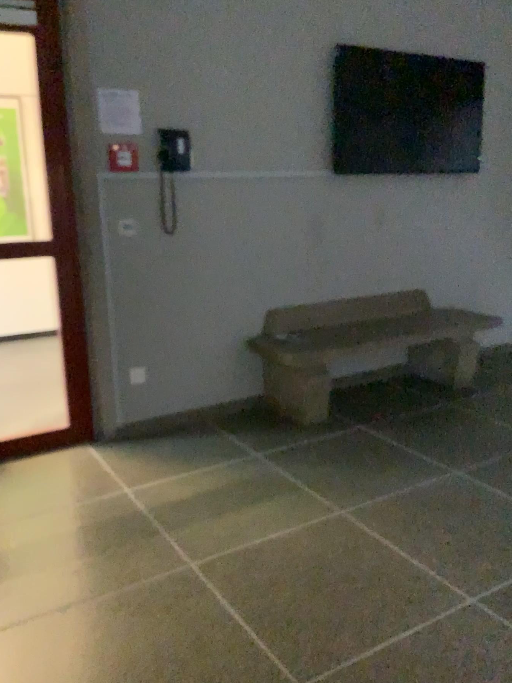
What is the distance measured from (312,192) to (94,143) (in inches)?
54.0

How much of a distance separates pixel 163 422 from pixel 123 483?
0.69 m

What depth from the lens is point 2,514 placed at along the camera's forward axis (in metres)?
2.61

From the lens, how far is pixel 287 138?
3.65 meters

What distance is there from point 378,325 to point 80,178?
6.57 ft

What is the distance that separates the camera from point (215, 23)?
328cm

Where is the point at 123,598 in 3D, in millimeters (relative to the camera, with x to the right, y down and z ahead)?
(-443, 854, 2069)

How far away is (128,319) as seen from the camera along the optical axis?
3365mm

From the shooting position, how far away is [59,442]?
10.9ft

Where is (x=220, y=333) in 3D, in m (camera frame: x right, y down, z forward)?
(-0.21, -0.05, 3.69)

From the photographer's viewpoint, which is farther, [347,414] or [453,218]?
[453,218]

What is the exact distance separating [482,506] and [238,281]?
5.97 feet

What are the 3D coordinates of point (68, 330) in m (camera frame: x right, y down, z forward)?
(-0.99, -0.06, 3.24)

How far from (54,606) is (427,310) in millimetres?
3187

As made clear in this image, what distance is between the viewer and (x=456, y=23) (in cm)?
415

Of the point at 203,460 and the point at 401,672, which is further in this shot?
the point at 203,460

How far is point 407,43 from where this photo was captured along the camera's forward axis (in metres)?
3.97

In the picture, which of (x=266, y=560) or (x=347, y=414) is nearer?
(x=266, y=560)

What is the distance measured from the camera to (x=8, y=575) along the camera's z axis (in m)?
2.20

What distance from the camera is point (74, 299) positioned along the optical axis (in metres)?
3.23

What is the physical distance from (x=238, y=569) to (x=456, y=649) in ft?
2.51

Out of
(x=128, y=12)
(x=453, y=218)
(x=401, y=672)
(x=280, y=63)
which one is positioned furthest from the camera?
(x=453, y=218)

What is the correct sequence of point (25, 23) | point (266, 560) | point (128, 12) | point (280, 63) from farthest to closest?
point (280, 63) > point (128, 12) > point (25, 23) > point (266, 560)
